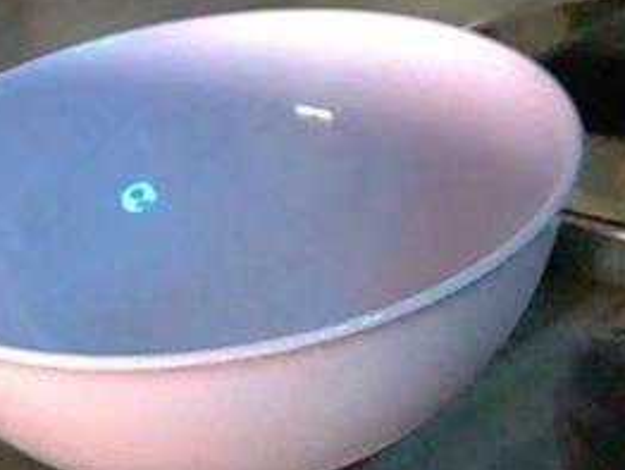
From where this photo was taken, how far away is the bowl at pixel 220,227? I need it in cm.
About 24.6 centimetres.
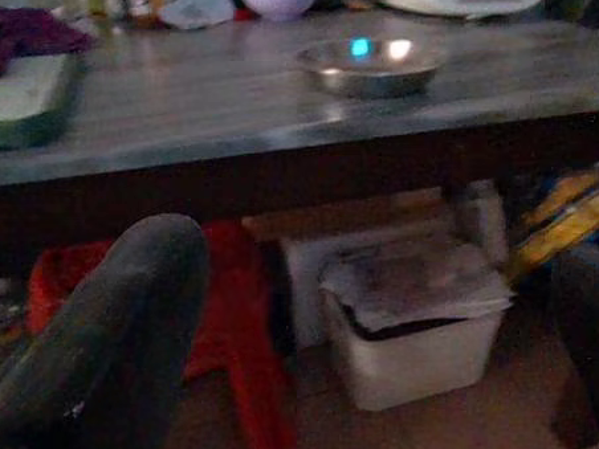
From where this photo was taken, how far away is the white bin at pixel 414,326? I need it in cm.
About 95.6 centimetres.
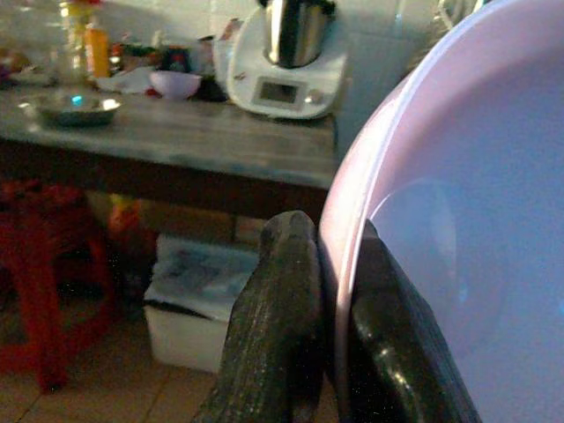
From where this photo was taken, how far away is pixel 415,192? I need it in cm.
About 12.2 centimetres.
